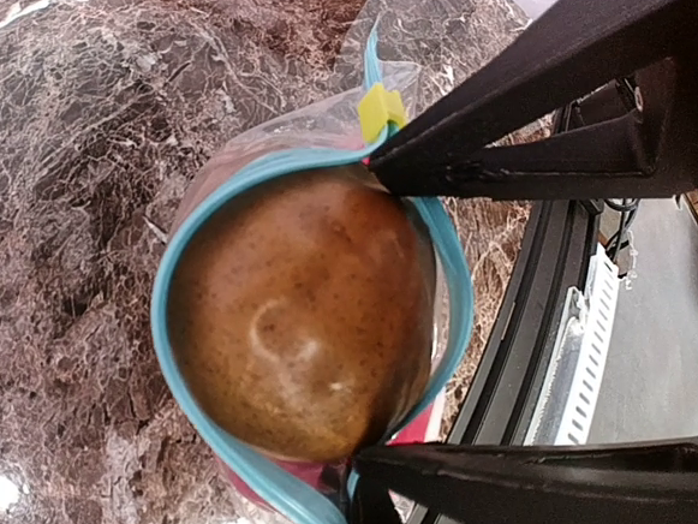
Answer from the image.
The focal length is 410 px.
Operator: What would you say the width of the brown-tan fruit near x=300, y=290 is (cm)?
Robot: 4.9 cm.
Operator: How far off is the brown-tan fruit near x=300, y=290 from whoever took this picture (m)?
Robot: 0.062 m.
